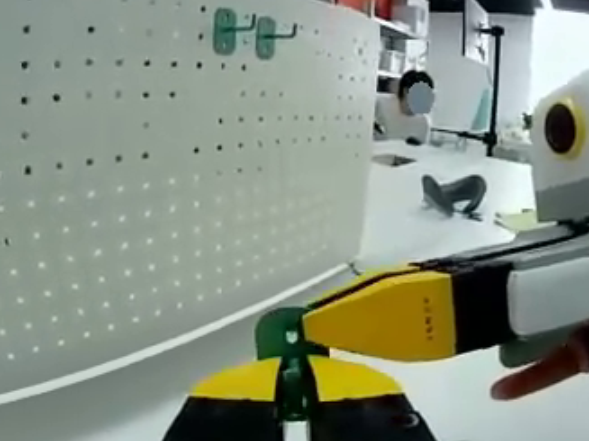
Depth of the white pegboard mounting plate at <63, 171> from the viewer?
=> 251 millimetres
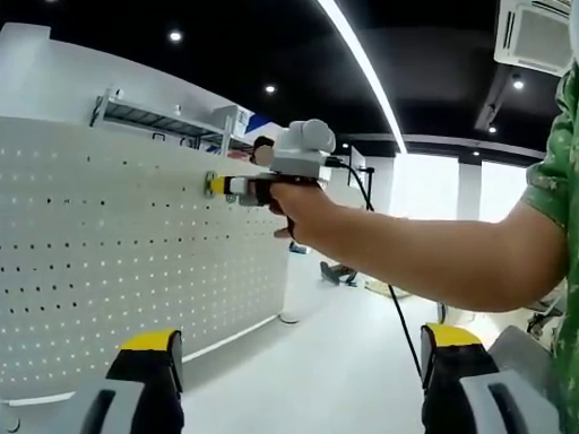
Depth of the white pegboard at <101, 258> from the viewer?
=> 233 millimetres
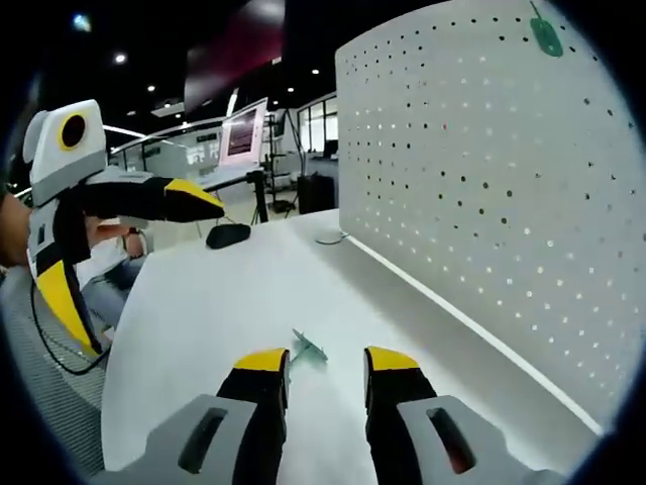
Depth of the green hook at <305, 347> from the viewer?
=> 191 millimetres
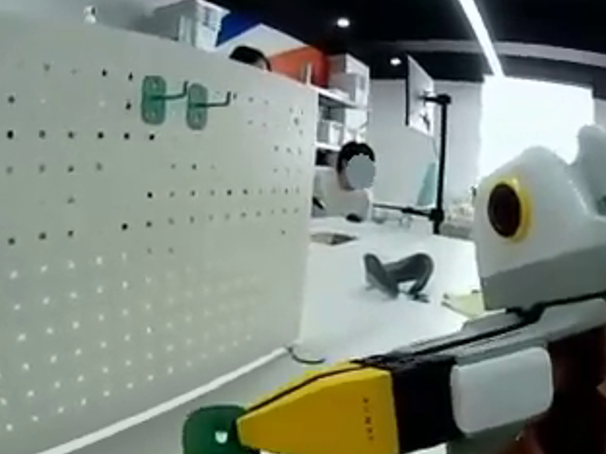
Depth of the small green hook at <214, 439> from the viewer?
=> 112 millimetres
